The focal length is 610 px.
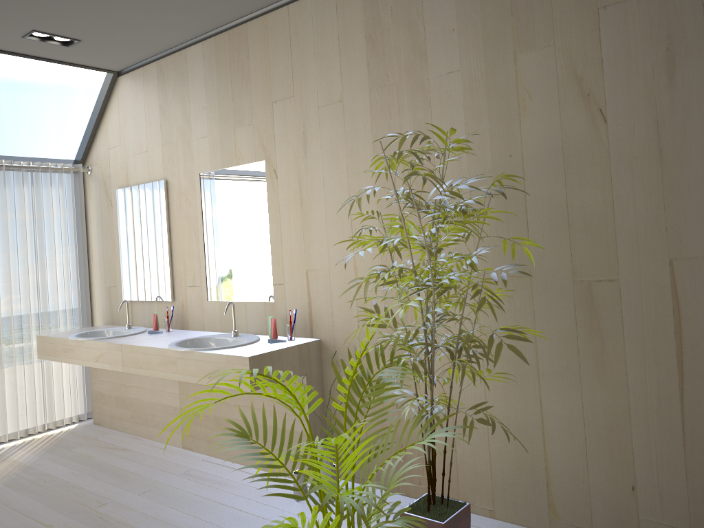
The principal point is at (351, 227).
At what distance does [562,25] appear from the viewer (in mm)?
2539

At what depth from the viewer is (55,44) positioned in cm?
401

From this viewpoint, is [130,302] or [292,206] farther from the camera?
[130,302]

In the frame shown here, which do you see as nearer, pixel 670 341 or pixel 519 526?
pixel 670 341

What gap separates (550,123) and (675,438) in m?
1.33

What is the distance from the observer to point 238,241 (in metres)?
3.89

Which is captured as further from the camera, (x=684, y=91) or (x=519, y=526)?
(x=519, y=526)

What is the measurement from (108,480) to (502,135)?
118 inches

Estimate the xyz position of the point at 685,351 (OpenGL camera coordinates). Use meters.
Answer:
(1.25, -0.47, -2.28)

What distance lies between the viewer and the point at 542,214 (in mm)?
2617

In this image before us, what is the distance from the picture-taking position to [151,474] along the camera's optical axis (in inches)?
145

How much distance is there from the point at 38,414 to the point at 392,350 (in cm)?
370

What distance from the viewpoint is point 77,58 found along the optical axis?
4.35 m

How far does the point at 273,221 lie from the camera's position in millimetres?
3675

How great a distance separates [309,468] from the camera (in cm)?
186

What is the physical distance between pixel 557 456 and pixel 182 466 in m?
2.31

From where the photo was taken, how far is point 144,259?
4.54 metres

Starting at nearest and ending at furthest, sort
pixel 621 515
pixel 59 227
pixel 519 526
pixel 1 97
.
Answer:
pixel 621 515 < pixel 519 526 < pixel 59 227 < pixel 1 97

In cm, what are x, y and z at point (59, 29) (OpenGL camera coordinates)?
(-182, 123, -379)

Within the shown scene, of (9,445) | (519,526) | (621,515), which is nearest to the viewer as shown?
(621,515)

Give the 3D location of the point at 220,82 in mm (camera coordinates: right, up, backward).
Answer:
(-857, 946, -3963)

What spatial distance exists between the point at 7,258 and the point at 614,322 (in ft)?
13.7

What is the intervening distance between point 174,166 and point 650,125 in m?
3.11
